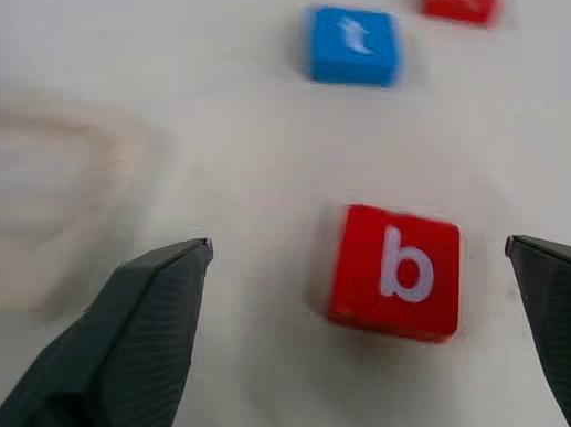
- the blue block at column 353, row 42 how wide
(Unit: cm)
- 3.2 centimeters
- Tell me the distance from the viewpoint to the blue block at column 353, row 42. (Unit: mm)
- 157 millimeters
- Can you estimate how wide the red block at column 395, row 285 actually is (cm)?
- 3.2 centimeters
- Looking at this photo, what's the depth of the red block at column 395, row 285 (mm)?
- 112 millimeters
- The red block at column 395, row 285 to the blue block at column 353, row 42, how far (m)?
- 0.093 meters
